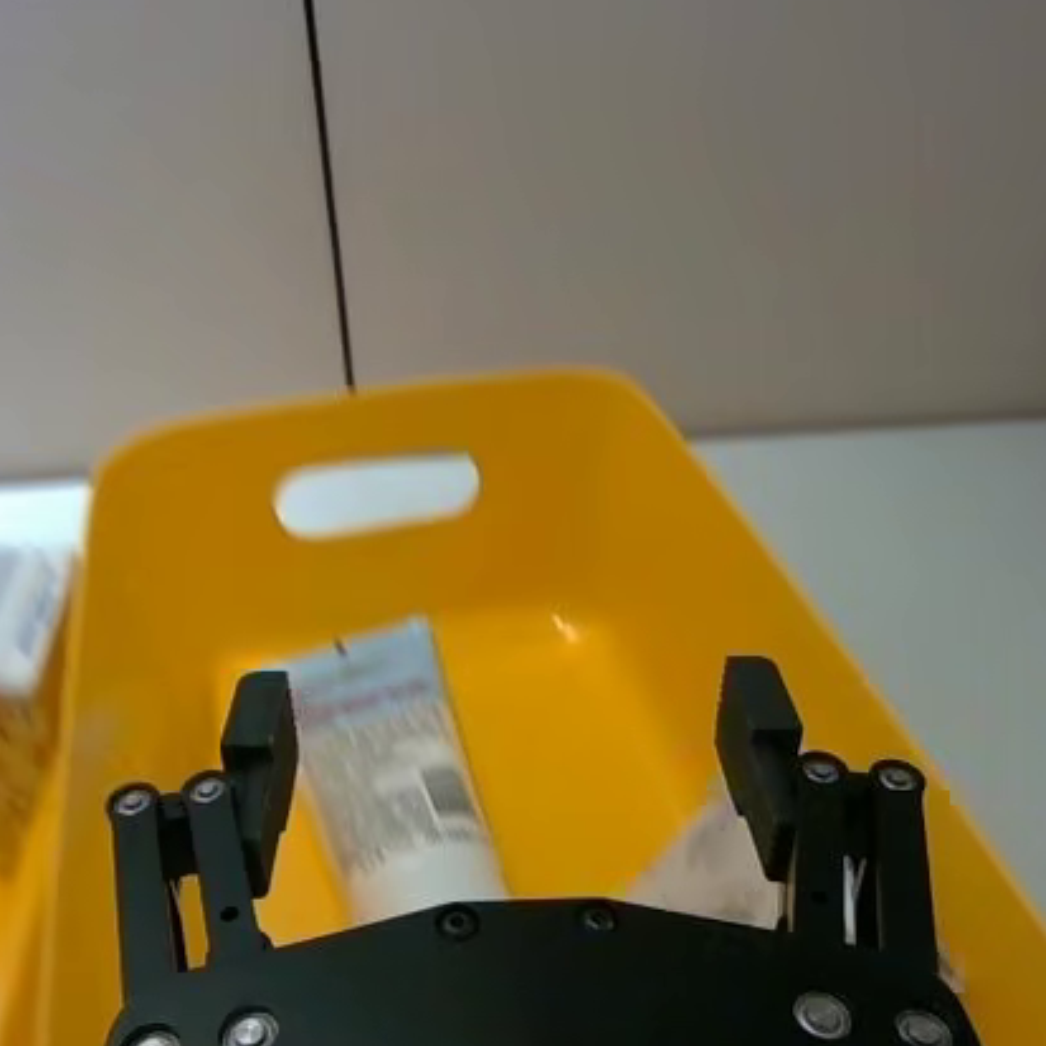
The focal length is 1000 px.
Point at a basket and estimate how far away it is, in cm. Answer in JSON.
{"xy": [163, 464], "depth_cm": 33.5}
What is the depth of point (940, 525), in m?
0.458
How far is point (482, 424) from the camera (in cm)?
36.1
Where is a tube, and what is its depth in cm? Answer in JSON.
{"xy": [403, 778], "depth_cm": 33.2}
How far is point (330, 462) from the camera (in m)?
0.355
